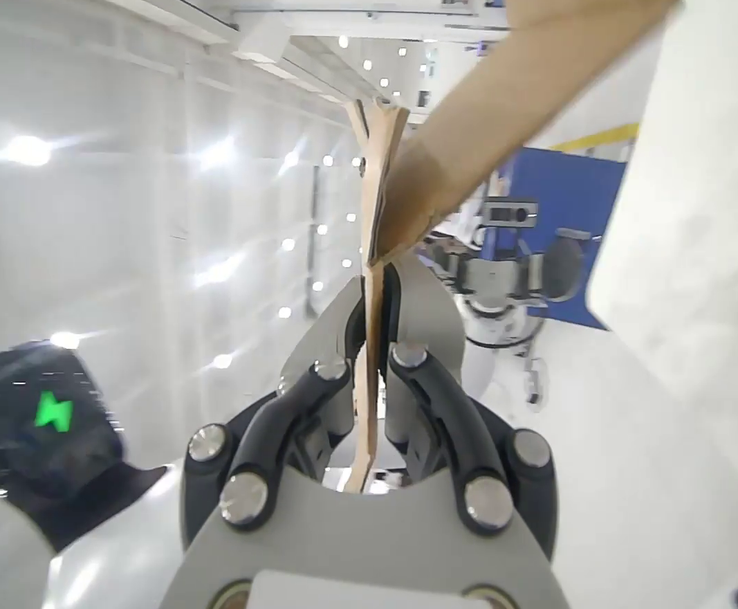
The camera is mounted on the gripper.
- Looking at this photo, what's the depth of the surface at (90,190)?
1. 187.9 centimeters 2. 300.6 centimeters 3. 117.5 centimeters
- 2
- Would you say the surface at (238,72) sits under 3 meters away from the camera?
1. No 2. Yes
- 1
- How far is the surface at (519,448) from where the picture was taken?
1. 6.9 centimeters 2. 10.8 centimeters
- 1
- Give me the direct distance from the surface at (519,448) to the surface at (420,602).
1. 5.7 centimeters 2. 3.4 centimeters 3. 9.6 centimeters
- 2
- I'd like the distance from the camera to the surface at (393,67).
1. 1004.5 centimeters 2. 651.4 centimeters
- 2
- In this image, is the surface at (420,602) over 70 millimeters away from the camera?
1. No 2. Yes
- 1
